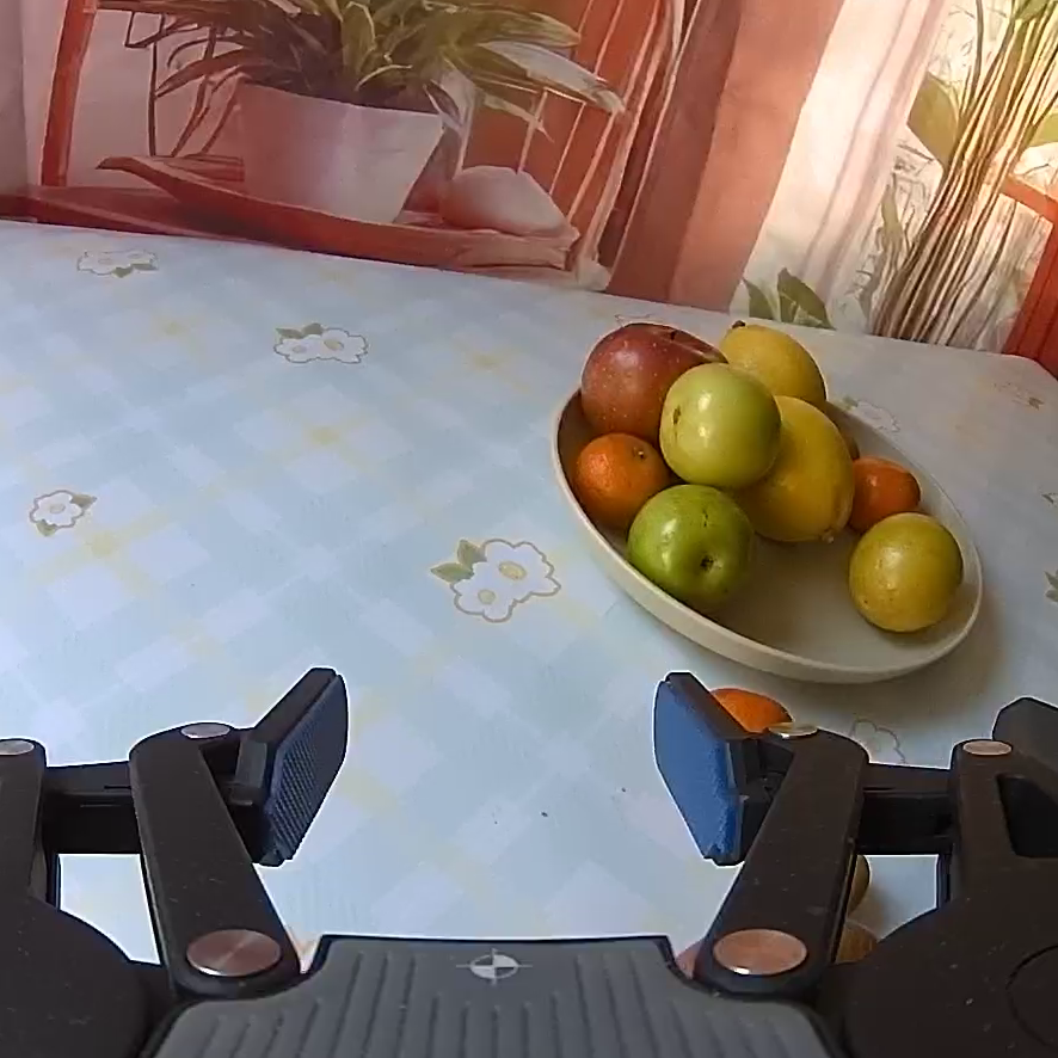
**If a robot asked for the rightmost of the apple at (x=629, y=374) and the yellow-green fruit at (x=801, y=497) picked the apple, did it make a mistake?
[1] no
[2] yes**
[2]

**Does moving the yellow-green fruit at (x=801, y=497) a short way to the right in the image take it farther from the apple?
[1] yes
[2] no**
[1]

**Which side, left or right, should the arm veer to avoid clipping the plate at (x=795, y=621)?
[1] right
[2] left**
[2]

